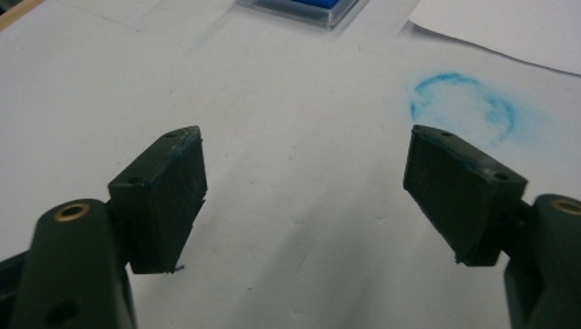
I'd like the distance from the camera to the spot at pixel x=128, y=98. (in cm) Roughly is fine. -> 20
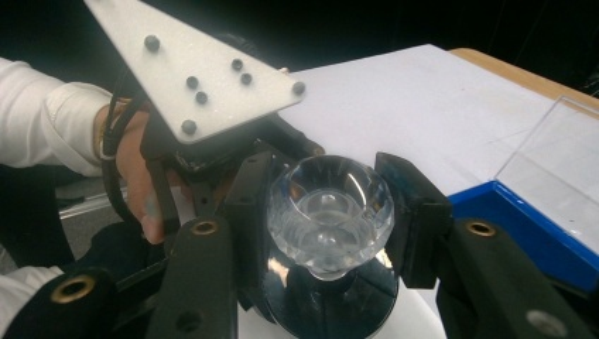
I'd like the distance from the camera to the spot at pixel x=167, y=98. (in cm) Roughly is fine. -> 12
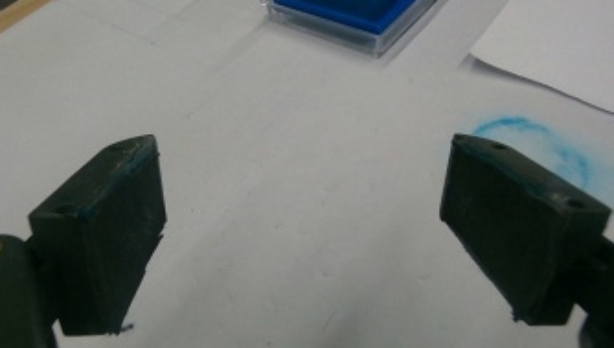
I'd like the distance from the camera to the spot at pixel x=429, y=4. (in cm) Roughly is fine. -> 24
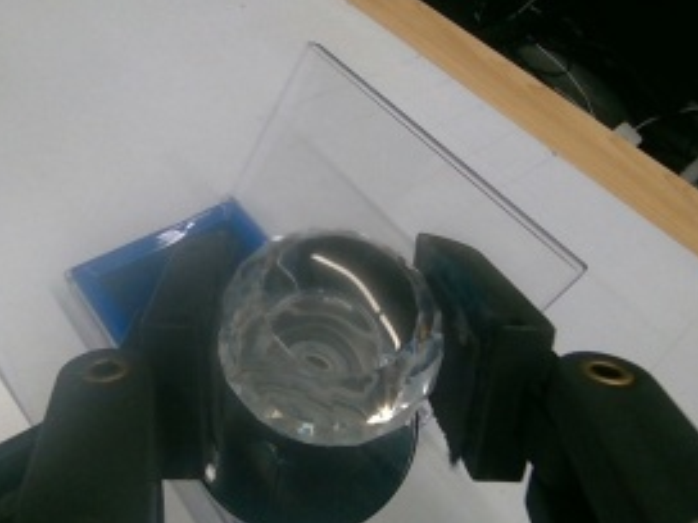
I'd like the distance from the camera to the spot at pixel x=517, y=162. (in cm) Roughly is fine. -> 36
